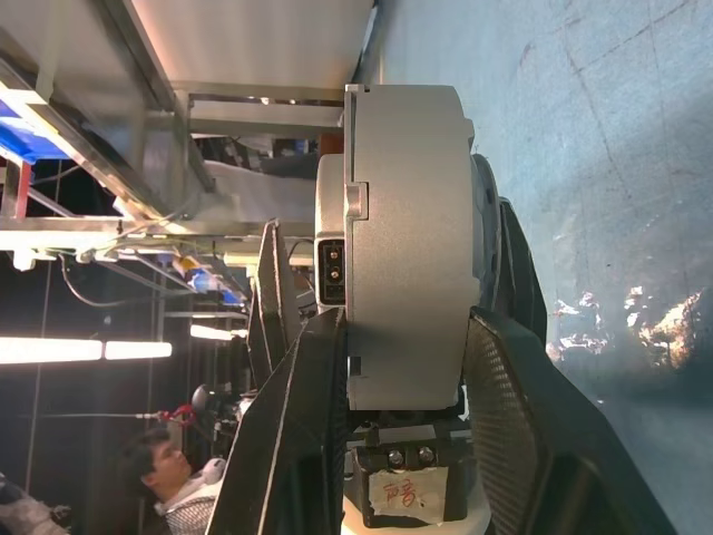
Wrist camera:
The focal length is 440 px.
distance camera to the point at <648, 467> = 15.2 centimeters
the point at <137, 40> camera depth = 70.3 centimeters
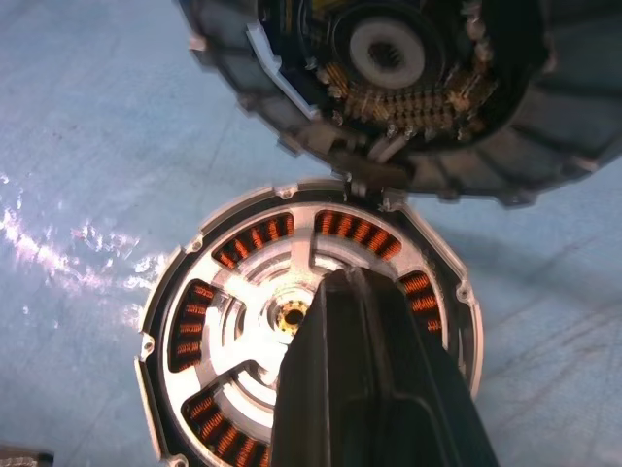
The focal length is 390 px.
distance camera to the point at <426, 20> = 7.1 centimeters
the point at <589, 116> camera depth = 6.1 centimeters
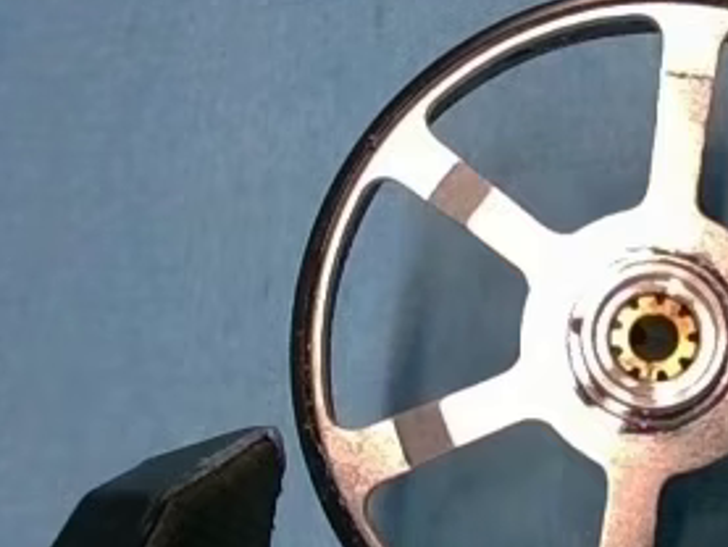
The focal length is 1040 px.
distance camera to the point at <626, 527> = 11.2 centimeters
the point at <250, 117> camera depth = 19.9 centimeters
